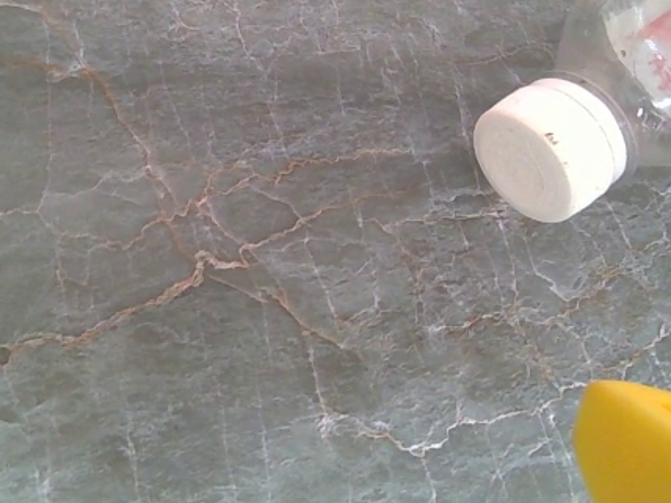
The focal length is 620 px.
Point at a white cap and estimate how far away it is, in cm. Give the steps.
Position in the image: (549, 151)
Endpoints: (492, 187), (608, 110)
Size in pixels = sqrt((608 - 492)**2 + (187 - 110)**2) = 139 px
True size ~ 3.3 cm
Depth = focal length * true size / size in pixels = 620 * 3.3 / 139 = 14.7 cm
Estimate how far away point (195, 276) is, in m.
0.167
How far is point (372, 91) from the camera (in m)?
0.184
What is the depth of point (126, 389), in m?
0.158
